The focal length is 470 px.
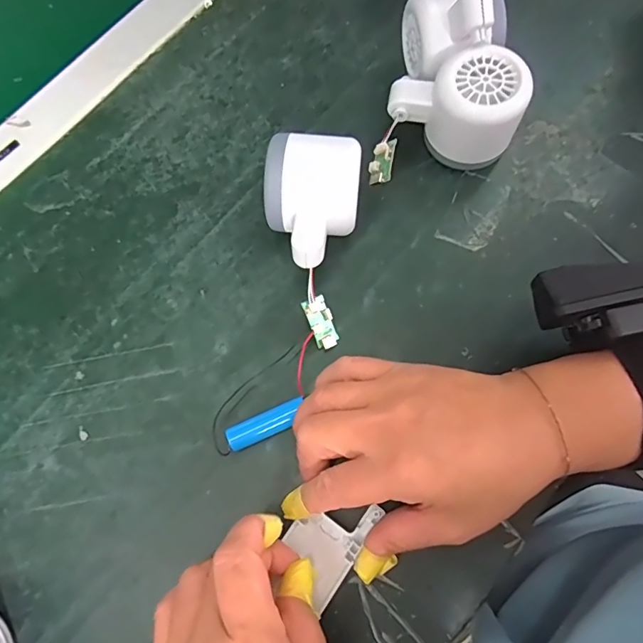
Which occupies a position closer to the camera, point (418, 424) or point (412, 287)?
point (418, 424)

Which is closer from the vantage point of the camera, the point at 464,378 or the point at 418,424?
the point at 418,424

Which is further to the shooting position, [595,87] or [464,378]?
[595,87]

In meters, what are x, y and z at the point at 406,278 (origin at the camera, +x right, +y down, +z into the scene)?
(0.056, -0.028, 0.307)

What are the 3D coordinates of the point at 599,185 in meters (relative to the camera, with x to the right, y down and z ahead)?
(0.187, -0.091, 0.314)

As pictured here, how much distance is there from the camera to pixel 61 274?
31.5 centimetres

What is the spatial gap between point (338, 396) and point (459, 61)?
0.217 m

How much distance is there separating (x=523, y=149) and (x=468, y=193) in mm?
52

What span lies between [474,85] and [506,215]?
0.084m

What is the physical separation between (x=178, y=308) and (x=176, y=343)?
0.077 ft

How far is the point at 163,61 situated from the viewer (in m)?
0.361

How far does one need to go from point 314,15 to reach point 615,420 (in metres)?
0.355

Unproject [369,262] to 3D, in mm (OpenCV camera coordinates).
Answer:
(32, -39, 313)

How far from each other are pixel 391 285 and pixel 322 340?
2.35 inches

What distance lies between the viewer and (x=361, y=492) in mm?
223

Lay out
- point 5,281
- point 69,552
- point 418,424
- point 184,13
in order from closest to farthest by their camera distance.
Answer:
1. point 418,424
2. point 69,552
3. point 5,281
4. point 184,13

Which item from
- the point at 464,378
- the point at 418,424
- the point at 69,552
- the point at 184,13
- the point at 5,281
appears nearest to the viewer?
the point at 418,424

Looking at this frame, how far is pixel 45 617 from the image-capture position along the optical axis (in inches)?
10.24

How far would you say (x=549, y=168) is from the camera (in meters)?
0.322

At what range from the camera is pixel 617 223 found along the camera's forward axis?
1.010 ft

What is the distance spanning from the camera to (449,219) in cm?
31.8

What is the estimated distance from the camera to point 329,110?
1.134 ft

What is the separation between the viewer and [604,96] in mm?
334
